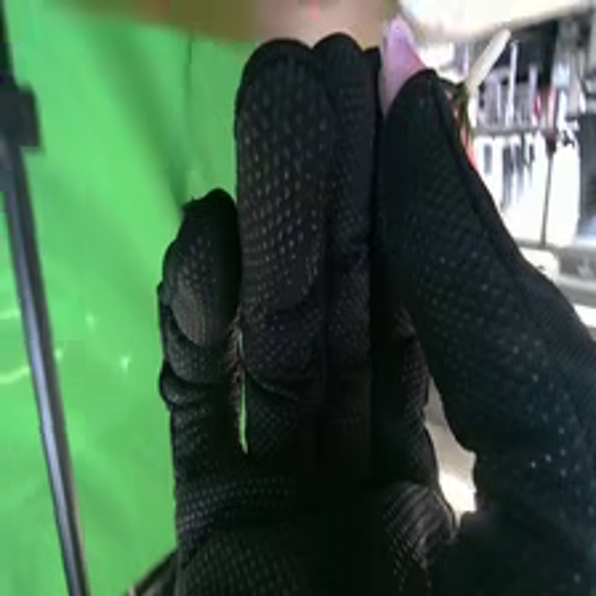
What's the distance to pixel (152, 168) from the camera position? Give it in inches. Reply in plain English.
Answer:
The camera is separated from pixel (152, 168) by 40.1 inches.
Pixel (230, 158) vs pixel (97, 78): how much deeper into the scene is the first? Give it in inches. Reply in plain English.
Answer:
How much farther pixel (230, 158) is than pixel (97, 78) from the camera: 14.1 inches.
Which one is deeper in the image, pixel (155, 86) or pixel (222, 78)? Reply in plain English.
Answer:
Comparing how far pixel (222, 78) and pixel (155, 86) are from the camera, the farther is pixel (222, 78).
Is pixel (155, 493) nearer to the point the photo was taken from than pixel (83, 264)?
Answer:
No
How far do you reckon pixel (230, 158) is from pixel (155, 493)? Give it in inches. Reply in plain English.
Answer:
The estimated distance from pixel (155, 493) to pixel (230, 158) is 30.5 inches.
